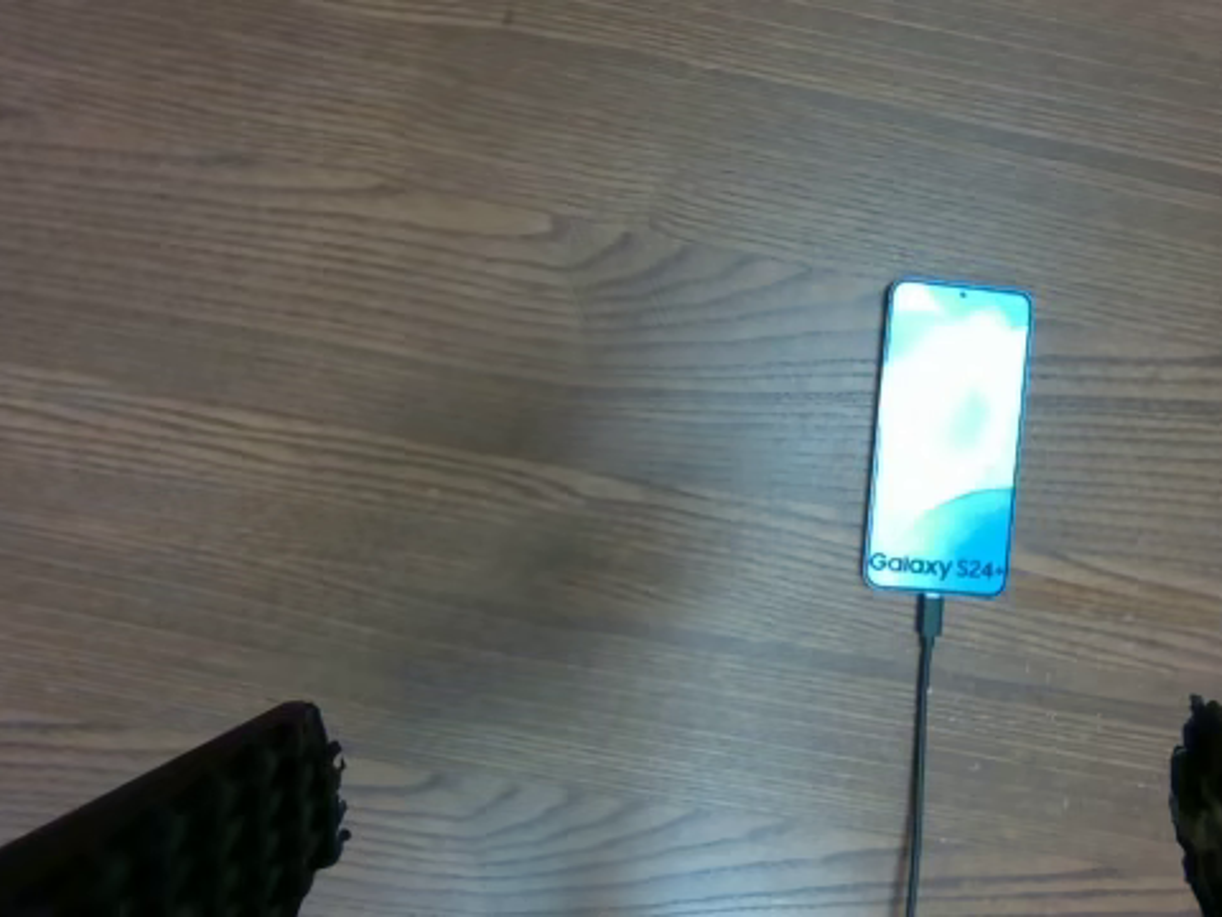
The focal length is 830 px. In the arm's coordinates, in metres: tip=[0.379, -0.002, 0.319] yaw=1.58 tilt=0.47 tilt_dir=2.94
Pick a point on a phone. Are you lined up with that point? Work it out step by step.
Phone: at (953, 370)
Spot straight below the gripper: (663, 525)
Error right in the picture: about 0.145 m
Error up in the picture: about 0.080 m
Picture right, in the arm's axes = (cos(yaw), sin(yaw)) = (cos(1.58), sin(1.58)) = (-0.009, 1.000)
Picture up, in the arm's axes = (-sin(yaw), cos(yaw)) = (-1.000, -0.009)
Move = error right * picture right + error up * picture up = 0.145 * (-0.009, 1.000) + 0.080 * (-1.000, -0.009) = (-0.081, 0.144) m
Goal = tip + move = (0.379, -0.002) + (-0.081, 0.144) = (0.298, 0.142) m
Distance to move = sqrt((-0.081)^2 + 0.144^2) = 0.165 m
Lined up (within 0.02 m)? 0.165 >= 0.02, so no
